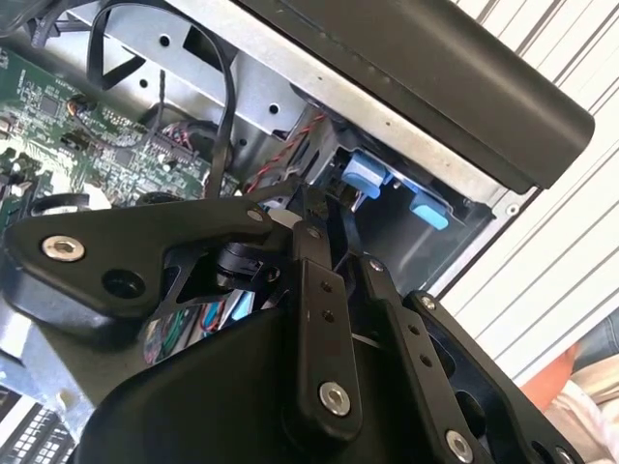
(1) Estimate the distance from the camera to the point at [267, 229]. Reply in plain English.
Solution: The point at [267, 229] sits 4.3 inches from the camera.
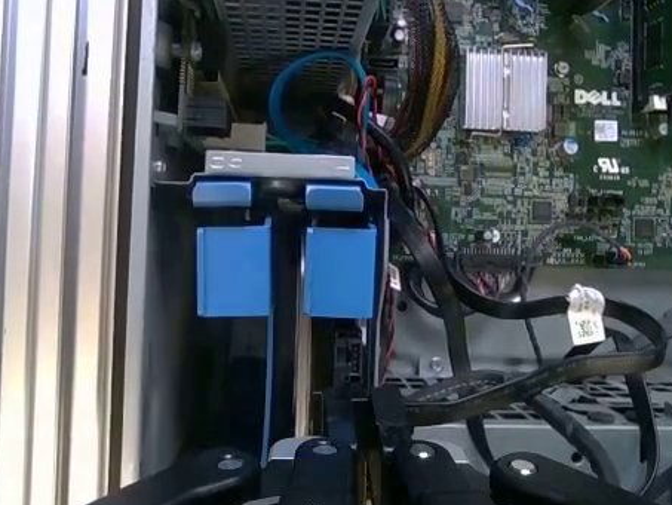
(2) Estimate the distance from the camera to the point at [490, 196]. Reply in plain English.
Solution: The point at [490, 196] sits 12.4 inches from the camera.
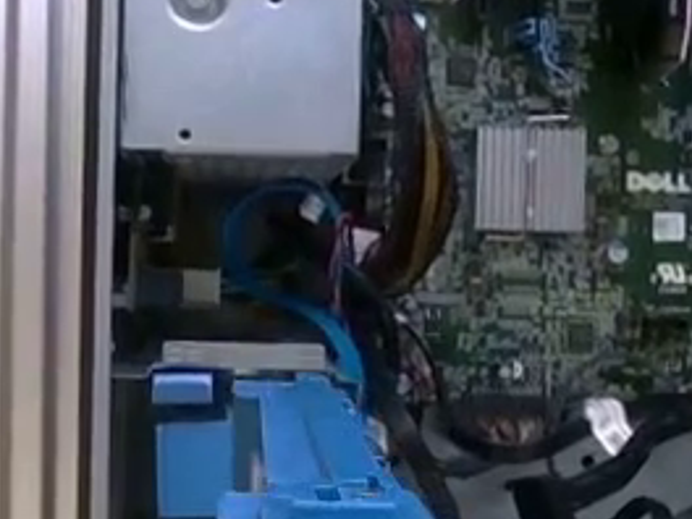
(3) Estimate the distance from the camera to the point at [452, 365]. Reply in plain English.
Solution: The point at [452, 365] sits 16.7 inches from the camera.
